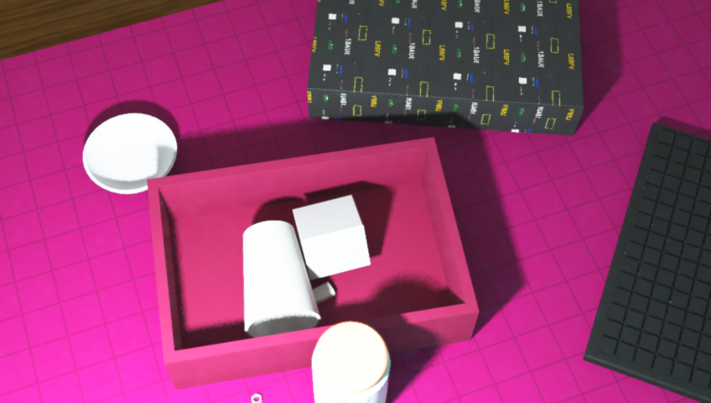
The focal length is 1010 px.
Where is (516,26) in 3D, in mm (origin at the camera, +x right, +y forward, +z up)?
(183, 1150, 199)

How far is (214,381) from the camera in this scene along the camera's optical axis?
1.00 m

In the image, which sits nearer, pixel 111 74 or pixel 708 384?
pixel 708 384

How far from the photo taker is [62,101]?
116.3 centimetres

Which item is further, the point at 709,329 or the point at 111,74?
the point at 111,74

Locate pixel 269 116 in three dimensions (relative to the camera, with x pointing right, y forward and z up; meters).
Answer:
(-0.099, 1.157, 0.098)

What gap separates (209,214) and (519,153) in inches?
13.90

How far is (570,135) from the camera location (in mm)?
1148

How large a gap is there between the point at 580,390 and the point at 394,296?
0.685 ft

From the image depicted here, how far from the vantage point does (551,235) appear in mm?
1087

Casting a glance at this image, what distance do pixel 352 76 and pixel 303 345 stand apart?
319 mm

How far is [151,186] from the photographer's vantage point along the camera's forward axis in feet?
3.36

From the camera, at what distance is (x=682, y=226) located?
1.08m

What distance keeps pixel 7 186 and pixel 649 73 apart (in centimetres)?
74.7

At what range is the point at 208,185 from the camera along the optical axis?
104.0 cm

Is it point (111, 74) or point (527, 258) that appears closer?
point (527, 258)

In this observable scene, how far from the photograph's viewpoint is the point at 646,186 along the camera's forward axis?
109.8 cm

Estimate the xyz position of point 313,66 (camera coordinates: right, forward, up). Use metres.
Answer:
(-0.047, 1.119, 0.149)

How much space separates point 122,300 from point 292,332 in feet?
0.68

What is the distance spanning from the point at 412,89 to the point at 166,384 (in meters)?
0.41

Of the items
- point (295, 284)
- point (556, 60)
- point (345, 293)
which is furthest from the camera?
point (556, 60)

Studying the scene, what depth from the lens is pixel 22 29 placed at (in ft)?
4.84

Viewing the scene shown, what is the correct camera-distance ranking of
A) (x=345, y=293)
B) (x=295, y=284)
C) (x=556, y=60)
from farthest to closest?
(x=556, y=60) → (x=345, y=293) → (x=295, y=284)
